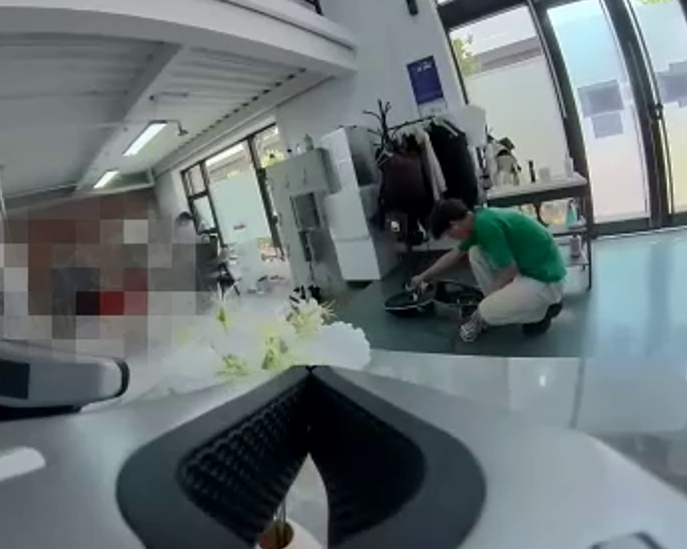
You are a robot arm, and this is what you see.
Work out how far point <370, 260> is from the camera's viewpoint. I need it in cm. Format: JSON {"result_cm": 315.6}
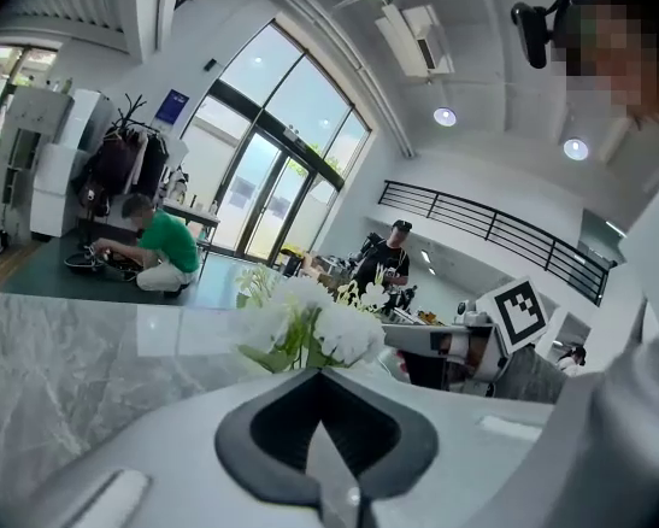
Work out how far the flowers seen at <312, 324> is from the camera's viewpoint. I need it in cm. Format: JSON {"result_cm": 12.9}
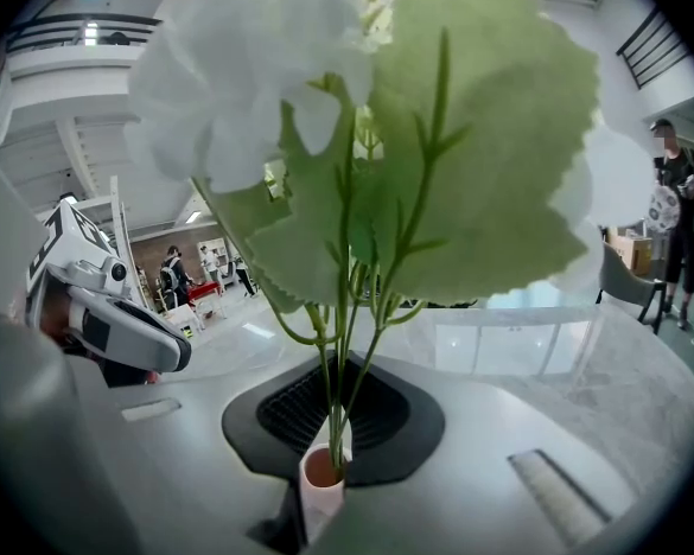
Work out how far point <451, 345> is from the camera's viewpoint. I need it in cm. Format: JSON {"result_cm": 32.3}
